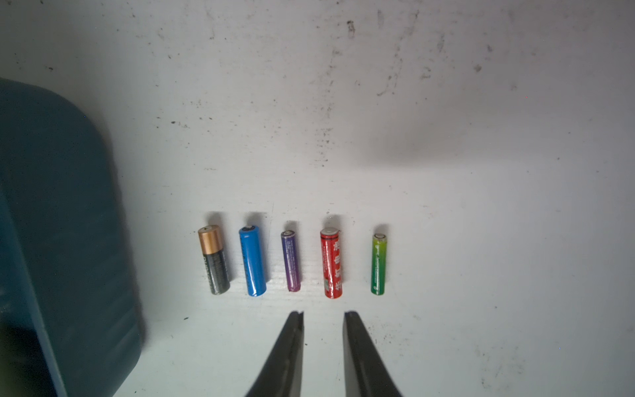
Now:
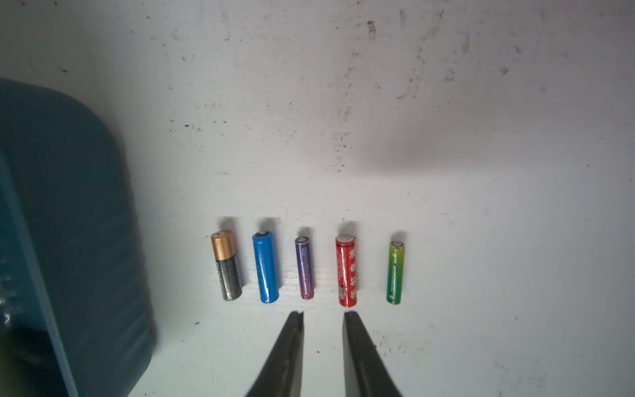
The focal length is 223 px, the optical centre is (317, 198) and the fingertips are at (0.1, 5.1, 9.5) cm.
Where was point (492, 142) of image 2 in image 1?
[467, 137]
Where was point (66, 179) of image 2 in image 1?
[52, 174]
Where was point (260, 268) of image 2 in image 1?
[247, 262]
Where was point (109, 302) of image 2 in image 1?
[95, 297]
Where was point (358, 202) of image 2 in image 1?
[342, 196]
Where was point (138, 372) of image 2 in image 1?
[126, 369]
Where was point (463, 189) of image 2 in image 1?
[441, 182]
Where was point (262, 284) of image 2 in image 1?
[249, 278]
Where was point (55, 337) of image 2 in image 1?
[40, 330]
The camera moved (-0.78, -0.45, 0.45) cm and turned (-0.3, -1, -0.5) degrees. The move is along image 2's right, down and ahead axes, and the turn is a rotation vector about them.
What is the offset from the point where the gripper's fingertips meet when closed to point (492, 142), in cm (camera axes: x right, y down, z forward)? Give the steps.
Same point in image 1: (467, 137)
Lens distortion: small
Without the rotation = (467, 137) rotated by (0.3, 1, 0.5) degrees = (473, 136)
Shift in x = 473 - 492 = -19 px
Pixels from centre = 473 - 317 = 156 px
Depth = (focal length · move right - pixels from centre · move ahead) / shift = (223 · (-0.78) - 156 · 0.45) / (-19) = (-173.94 - 70.2) / (-19) = -244.14 / (-19) = 12.8 cm
Right of the camera ≈ 10.1 cm
Down from the camera ≈ -3.0 cm
From the fingertips = (right, down, depth) - fingertips = (10.1, -3.0, 12.8) - (0.1, 5.1, 9.5) = (10.0, -8.1, 3.3) cm
Would closing now pinch that exact spot? no
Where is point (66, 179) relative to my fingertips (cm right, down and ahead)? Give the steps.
Same point in image 1: (52, 174)
Lens distortion: small
Without the rotation = (52, 174) rotated by (0.3, 1, 0.5) degrees = (61, 171)
Shift in y = 171 - 179 = -8 px, too small to triangulate
Estimated depth ≈ 11.9 cm
Right of the camera = (x - centre x) · depth / focal length = (66 - 317) · 11.9 / 223 = -13.4 cm
Down from the camera = (y - centre y) · depth / focal length = (179 - 198) · 11.9 / 223 = -1.0 cm
From the fingertips = (right, down, depth) - fingertips = (-13.4, -1.0, 11.9) - (0.1, 5.1, 9.5) = (-13.5, -6.1, 2.4) cm
Would closing now pinch that exact spot? no
